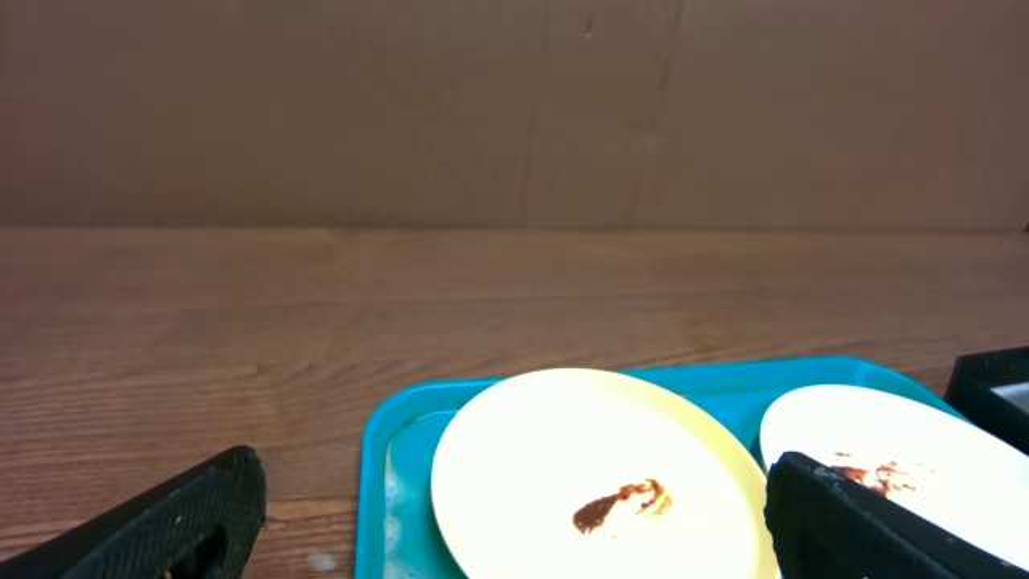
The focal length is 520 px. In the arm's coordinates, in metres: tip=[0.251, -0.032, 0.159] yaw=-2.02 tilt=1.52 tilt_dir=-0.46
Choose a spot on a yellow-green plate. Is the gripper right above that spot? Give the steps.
Yellow-green plate: at (595, 484)
Going straight down, the gripper lands: below the picture
Gap right in the picture: about 0.062 m
Gap up in the picture: about 0.140 m
Picture right, in the arm's axes = (cos(yaw), sin(yaw)) = (cos(-2.02), sin(-2.02)) = (-0.434, -0.901)
Picture up, in the arm's axes = (-sin(yaw), cos(yaw)) = (0.901, -0.434)
Move = gap right * picture right + gap up * picture up = 0.062 * (-0.434, -0.901) + 0.140 * (0.901, -0.434) = (0.099, -0.117) m
Target = tip + move = (0.251, -0.032) + (0.099, -0.117) = (0.350, -0.149) m
Distance to move = sqrt(0.099^2 + (-0.117)^2) = 0.153 m
Lined up (within 0.02 m)? 0.153 >= 0.02, so no
